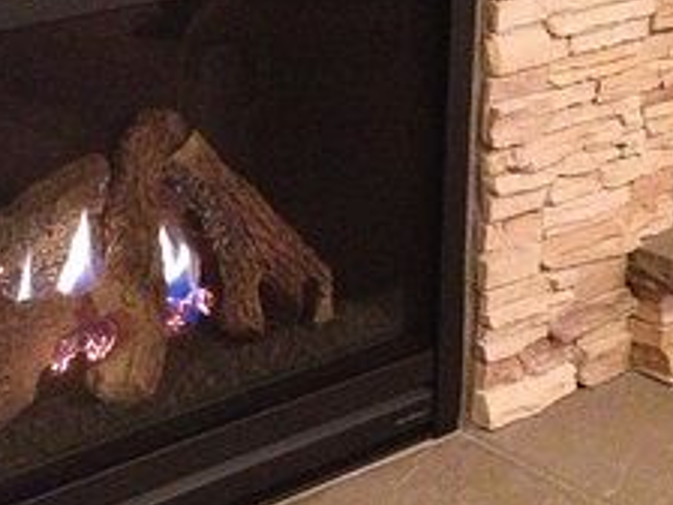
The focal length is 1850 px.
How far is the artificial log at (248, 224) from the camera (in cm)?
214.8
